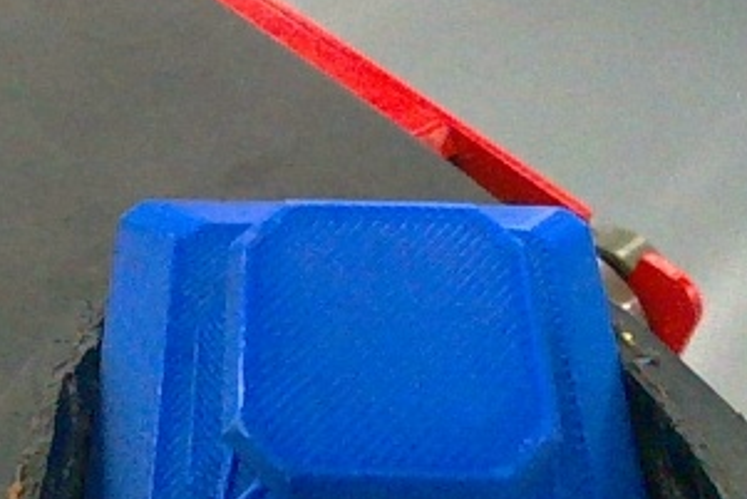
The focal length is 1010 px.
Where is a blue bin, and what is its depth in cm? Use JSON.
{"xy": [363, 482], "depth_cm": 6.9}
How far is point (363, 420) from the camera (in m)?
0.07
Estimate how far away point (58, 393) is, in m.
0.07
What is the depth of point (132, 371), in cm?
8.3
